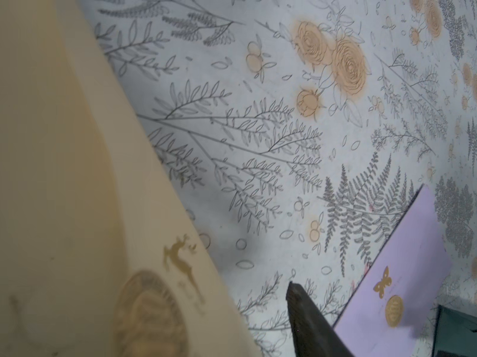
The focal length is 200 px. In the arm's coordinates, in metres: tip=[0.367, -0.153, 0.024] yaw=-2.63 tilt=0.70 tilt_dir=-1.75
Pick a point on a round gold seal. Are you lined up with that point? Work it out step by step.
Round gold seal: at (395, 305)
Spot straight below the gripper: (229, 282)
Gap right in the picture ≈ 0.166 m
Gap up in the picture ≈ -0.053 m
Picture right, in the arm's axes = (cos(yaw), sin(yaw)) = (cos(-2.63), sin(-2.63)) = (-0.872, -0.490)
Picture up, in the arm's axes = (-sin(yaw), cos(yaw)) = (0.490, -0.872)
Move = gap right * picture right + gap up * picture up = 0.166 * (-0.872, -0.490) + (-0.053) * (0.490, -0.872) = (-0.171, -0.035) m
Target = tip + move = (0.367, -0.153) + (-0.171, -0.035) = (0.196, -0.188) m
Distance to move = sqrt((-0.171)^2 + (-0.035)^2) = 0.175 m
Lined up (within 0.02 m)? 0.175 >= 0.02, so no
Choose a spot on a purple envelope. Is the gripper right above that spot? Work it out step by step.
Purple envelope: at (381, 321)
Spot straight below the gripper: (229, 282)
Gap right in the picture ≈ 0.144 m
Gap up in the picture ≈ -0.060 m
Picture right, in the arm's axes = (cos(yaw), sin(yaw)) = (cos(-2.63), sin(-2.63)) = (-0.872, -0.490)
Picture up, in the arm's axes = (-sin(yaw), cos(yaw)) = (0.490, -0.872)
Move = gap right * picture right + gap up * picture up = 0.144 * (-0.872, -0.490) + (-0.060) * (0.490, -0.872) = (-0.155, -0.018) m
Target = tip + move = (0.367, -0.153) + (-0.155, -0.018) = (0.212, -0.171) m
Distance to move = sqrt((-0.155)^2 + (-0.018)^2) = 0.156 m
Lined up (within 0.02 m)? 0.156 >= 0.02, so no
